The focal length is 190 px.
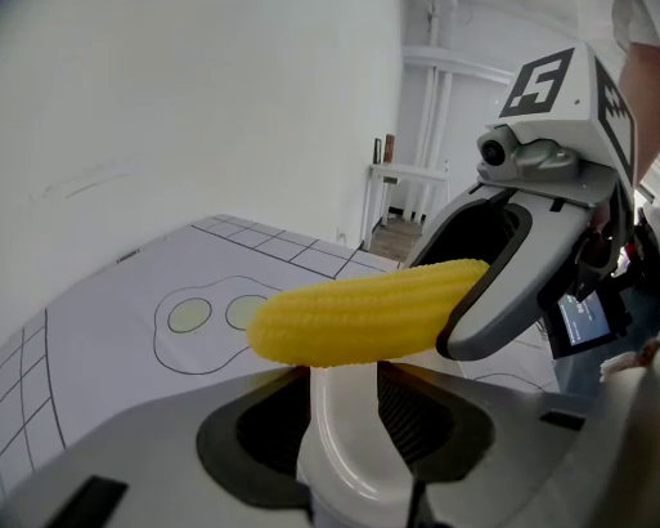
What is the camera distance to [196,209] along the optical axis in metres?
0.35

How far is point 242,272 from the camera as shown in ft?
0.75

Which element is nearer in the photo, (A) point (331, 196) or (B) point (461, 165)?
(A) point (331, 196)

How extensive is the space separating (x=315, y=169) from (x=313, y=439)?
0.78m

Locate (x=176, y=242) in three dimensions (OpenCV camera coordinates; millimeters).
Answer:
(-254, -37, 279)

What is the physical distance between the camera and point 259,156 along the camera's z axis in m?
0.45

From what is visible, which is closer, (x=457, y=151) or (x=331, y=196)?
(x=331, y=196)

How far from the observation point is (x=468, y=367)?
13.1 centimetres

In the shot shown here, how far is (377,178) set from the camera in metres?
1.35

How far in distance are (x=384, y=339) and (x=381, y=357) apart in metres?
0.01

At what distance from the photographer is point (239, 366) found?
130 millimetres

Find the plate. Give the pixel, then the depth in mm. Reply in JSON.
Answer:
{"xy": [344, 441], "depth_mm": 89}

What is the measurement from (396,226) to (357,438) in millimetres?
2390

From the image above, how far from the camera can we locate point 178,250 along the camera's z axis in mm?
260

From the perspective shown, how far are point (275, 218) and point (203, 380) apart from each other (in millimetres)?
528

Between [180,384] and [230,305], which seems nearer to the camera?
[180,384]

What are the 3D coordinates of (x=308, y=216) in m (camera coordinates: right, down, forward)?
(-0.087, -0.186, 0.756)

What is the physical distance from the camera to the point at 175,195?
0.978 ft
